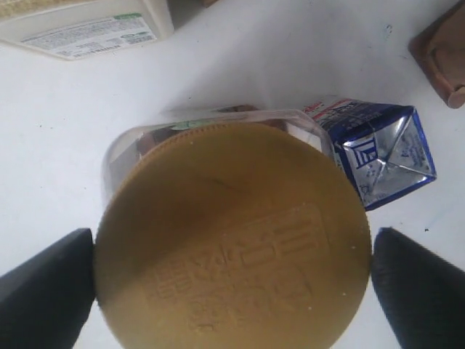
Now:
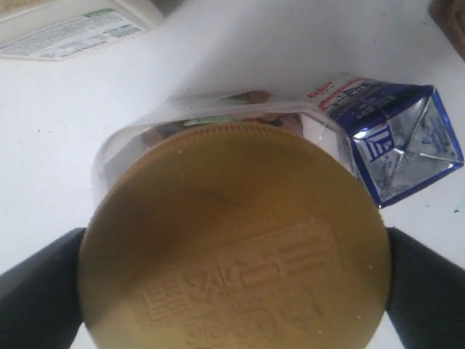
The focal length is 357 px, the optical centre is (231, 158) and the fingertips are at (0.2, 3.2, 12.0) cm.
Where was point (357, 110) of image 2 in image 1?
[347, 123]
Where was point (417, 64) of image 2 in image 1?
[396, 92]
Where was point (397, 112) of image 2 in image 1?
[382, 126]
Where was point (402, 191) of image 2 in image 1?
[382, 198]
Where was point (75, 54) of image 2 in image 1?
[87, 56]
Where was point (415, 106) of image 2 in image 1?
[397, 123]
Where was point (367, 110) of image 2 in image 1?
[356, 122]
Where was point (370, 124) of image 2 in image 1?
[359, 135]
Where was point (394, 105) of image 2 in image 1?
[379, 120]
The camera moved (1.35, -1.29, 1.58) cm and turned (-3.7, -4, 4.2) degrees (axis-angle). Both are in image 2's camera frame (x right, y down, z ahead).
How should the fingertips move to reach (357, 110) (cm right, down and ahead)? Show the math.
Same point in image 1: (347, 123)
Lens distortion: small, but the point shifts too little to triangulate reliably
Estimated depth: about 16.3 cm
Right of the camera = (x - centre x) * depth / focal length = (357 - 231) * 16.3 / 357 = 5.8 cm
Down from the camera = (y - centre y) * depth / focal length = (110 - 158) * 16.3 / 357 = -2.2 cm
From the fingertips = (right, down, depth) - fingertips = (5.8, -2.2, 16.3) - (0.2, 3.2, 12.0) = (5.6, -5.4, 4.3) cm
Between the fingers? no
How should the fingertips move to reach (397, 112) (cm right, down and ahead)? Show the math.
Same point in image 1: (382, 126)
Lens distortion: small
With the camera's turn undone = (382, 126) rotated by (3.7, 4, -4.2) degrees = (410, 89)
Parallax in y = 89 - 112 = -23 px
Pixels from centre = 89 - 158 = -69 px
Depth = (focal length * move down - pixels from centre * move ahead) / parallax = (357 * (-1.29) - (-69) * 1.58) / (-23) = (-460.53 - (-109.02)) / (-23) = -351.51 / (-23) = 15.3 cm
Right of the camera = (x - centre x) * depth / focal length = (397 - 231) * 15.3 / 357 = 7.1 cm
Down from the camera = (y - centre y) * depth / focal length = (112 - 158) * 15.3 / 357 = -2.0 cm
From the fingertips = (right, down, depth) - fingertips = (7.1, -2.0, 15.3) - (0.2, 3.2, 12.0) = (6.9, -5.2, 3.3) cm
Between the fingers? no
